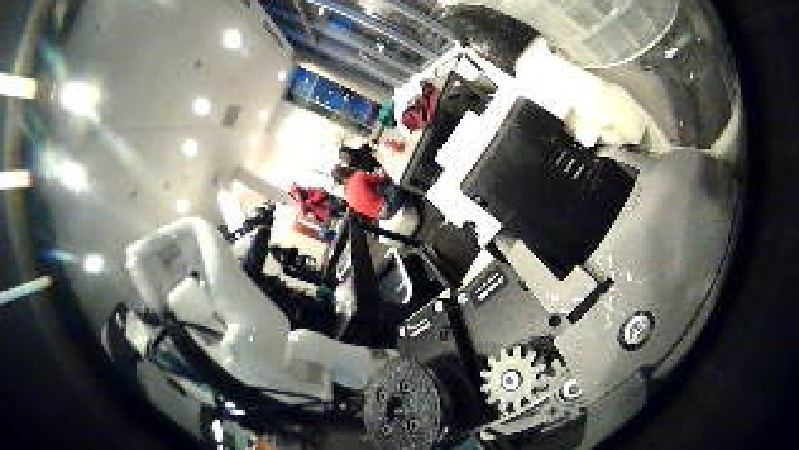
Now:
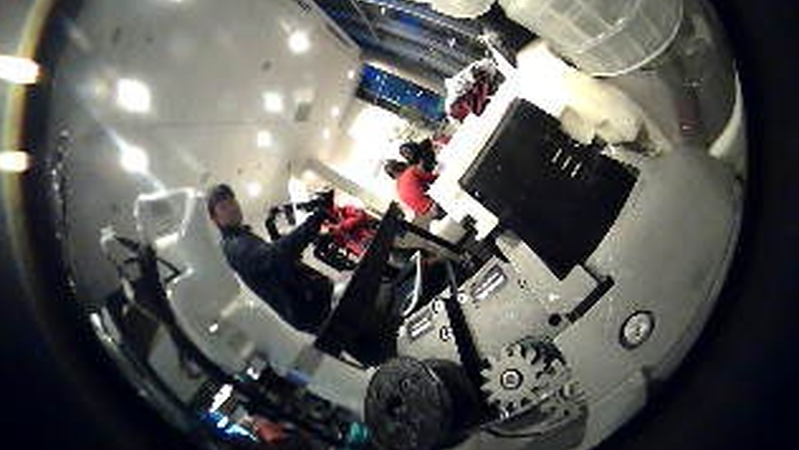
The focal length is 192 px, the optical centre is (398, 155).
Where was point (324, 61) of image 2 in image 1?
[256, 61]
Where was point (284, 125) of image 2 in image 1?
[211, 130]
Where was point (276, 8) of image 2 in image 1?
[217, 2]
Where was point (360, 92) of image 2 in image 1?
[289, 95]
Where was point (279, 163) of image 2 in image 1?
[206, 172]
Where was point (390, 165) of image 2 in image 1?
[337, 170]
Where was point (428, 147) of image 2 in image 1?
[367, 152]
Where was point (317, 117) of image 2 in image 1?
[245, 121]
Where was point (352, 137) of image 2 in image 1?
[279, 143]
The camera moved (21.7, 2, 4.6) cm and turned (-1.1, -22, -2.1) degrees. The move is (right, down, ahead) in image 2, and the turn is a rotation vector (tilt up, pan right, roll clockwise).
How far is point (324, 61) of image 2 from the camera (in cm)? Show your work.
Match in image 1: (256, 61)
Lens distortion: too large to triangulate
Estimated depth ≈ 490.4 cm
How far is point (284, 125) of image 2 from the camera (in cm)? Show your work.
Match in image 1: (211, 130)
Lens distortion: too large to triangulate
Estimated depth ≈ 446.1 cm
